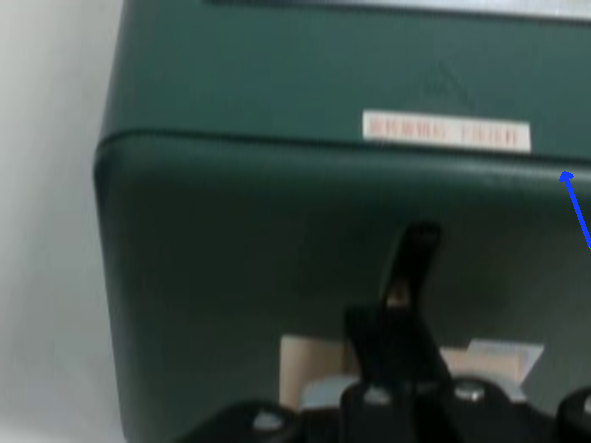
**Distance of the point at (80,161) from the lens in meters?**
0.376

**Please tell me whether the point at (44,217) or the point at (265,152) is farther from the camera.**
point at (44,217)

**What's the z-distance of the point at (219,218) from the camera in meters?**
0.198

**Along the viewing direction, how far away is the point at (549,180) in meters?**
0.190

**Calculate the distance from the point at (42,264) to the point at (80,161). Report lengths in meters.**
0.046

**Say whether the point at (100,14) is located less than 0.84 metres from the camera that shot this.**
yes

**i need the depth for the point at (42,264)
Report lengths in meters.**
0.350

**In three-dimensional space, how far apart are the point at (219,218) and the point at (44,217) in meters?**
0.180

